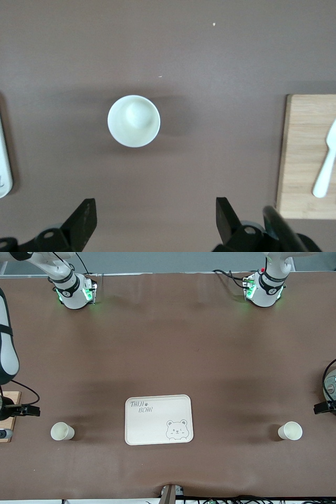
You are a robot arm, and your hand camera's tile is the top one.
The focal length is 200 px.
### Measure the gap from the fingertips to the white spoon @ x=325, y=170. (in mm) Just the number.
358

